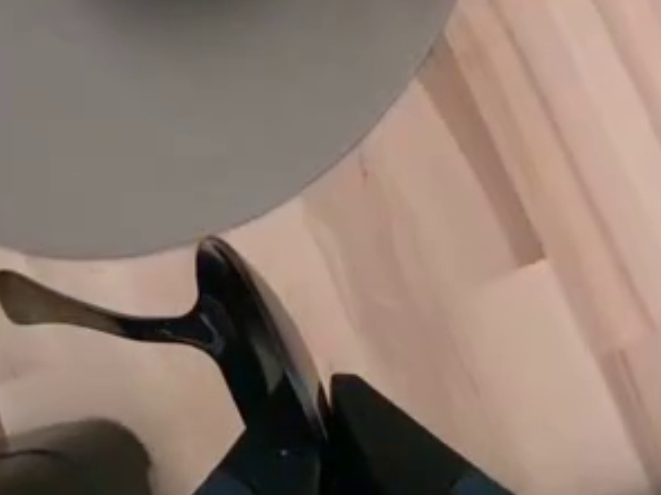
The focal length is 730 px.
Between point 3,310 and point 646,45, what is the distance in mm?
332

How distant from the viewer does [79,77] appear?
36.0 centimetres

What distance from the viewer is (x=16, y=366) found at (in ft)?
1.173

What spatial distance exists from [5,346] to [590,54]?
31.6 centimetres

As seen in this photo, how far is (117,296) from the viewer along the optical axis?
355mm

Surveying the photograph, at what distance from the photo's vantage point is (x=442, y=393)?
1.117 feet

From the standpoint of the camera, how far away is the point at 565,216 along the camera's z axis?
34.1 cm

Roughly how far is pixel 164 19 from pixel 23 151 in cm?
9.8

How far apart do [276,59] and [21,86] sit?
0.133 meters

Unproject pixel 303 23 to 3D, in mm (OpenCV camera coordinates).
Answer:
(-14, -107, 352)

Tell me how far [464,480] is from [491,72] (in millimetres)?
299

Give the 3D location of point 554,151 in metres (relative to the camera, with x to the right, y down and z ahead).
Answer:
(0.100, -0.043, 0.343)

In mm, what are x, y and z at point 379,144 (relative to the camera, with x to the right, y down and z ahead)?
(22, -48, 349)

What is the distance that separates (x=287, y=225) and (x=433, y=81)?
9.5 cm

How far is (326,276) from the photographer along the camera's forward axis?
0.347 meters

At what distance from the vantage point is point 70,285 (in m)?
0.357

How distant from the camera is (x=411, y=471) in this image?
74mm

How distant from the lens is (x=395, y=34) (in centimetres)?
34.9
